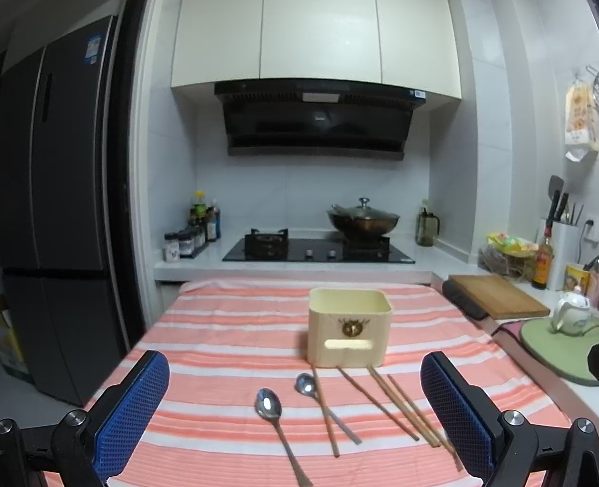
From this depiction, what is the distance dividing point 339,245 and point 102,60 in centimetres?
130.6

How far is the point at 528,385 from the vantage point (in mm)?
411

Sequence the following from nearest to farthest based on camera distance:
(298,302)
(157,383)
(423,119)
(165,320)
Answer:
(157,383) → (165,320) → (298,302) → (423,119)

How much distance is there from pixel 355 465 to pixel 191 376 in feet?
1.12

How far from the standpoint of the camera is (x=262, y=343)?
0.64 meters

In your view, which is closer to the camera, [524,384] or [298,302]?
[524,384]

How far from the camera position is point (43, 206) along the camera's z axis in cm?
89.0

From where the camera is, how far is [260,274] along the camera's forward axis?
39.23 inches

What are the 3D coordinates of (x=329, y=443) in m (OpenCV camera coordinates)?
(0.045, 0.284, 0.356)

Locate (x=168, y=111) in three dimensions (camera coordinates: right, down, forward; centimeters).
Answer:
(-53.4, -55.6, 106.8)

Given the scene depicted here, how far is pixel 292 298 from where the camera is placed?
0.89 m

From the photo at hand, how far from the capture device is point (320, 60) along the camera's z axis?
3.452 ft

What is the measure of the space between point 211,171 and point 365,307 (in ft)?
3.84

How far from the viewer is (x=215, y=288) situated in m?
0.94

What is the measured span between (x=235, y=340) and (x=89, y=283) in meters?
0.73

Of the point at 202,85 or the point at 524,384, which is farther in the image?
the point at 202,85

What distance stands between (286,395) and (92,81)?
1.20 metres

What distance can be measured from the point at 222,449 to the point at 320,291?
1.280 ft

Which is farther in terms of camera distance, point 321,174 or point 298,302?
point 321,174

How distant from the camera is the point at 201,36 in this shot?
1.01 meters

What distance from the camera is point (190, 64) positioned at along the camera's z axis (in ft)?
3.41

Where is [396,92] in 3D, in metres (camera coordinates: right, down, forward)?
(0.401, -0.635, 1.089)

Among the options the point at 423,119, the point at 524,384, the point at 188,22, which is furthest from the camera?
the point at 423,119
